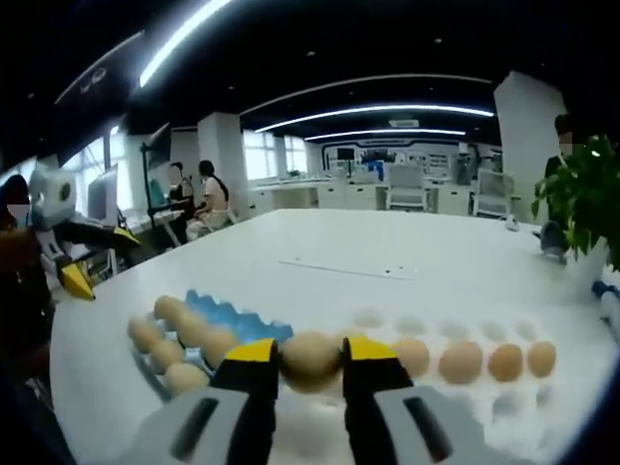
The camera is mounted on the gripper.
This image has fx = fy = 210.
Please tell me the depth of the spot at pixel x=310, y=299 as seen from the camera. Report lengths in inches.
12.3

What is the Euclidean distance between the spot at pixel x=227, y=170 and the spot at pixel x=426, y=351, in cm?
453.0

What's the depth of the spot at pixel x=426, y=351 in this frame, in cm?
13.6

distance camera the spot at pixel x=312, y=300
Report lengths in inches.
12.2

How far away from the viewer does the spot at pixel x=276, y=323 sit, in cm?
21.8

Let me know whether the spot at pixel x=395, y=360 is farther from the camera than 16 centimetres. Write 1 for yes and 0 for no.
0

